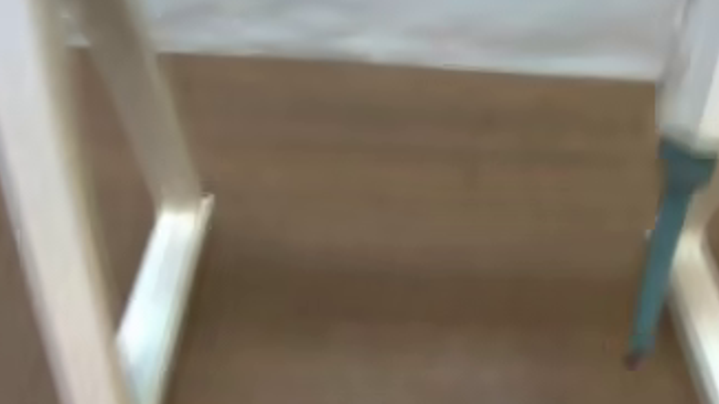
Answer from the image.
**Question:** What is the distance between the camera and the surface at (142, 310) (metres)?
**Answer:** 0.360 meters

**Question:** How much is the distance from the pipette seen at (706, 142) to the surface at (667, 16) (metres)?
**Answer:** 0.373 meters

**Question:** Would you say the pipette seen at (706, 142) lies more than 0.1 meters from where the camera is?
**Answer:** yes

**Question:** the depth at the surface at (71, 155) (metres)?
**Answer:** 0.242 meters

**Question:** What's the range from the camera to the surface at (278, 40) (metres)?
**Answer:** 0.560 meters

